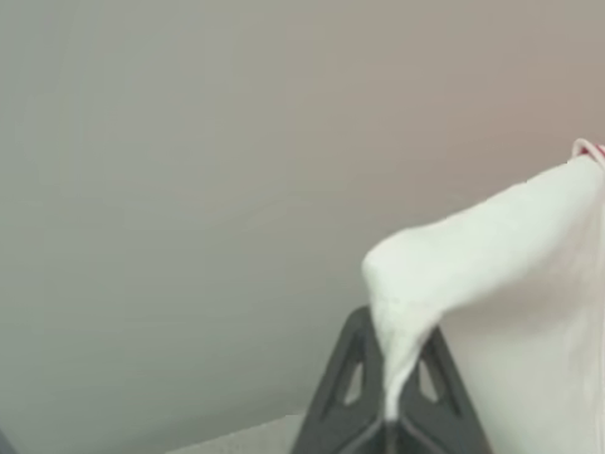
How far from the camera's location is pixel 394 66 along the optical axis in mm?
430

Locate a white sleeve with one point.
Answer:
(516,355)

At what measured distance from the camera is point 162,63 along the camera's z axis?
0.410 metres

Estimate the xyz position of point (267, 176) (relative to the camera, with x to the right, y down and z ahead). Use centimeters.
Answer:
(-2.5, -3.6, 45.9)

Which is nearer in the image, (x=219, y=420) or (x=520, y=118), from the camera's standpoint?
(x=520, y=118)

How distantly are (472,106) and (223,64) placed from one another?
18.1 cm

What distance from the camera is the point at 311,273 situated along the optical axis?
0.508 metres

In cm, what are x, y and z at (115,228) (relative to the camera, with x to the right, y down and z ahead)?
(-13.6, 0.2, 46.5)

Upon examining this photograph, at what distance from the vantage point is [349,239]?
496 millimetres

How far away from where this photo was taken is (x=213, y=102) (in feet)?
1.402

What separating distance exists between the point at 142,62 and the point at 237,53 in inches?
2.33

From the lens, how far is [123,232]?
1.532 feet

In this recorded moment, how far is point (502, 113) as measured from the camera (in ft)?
1.506

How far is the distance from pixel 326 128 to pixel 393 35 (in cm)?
7.8

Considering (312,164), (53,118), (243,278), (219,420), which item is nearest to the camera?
(53,118)

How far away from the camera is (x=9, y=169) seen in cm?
43.3

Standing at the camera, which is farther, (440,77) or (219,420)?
(219,420)

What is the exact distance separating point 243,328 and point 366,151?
18.8 cm
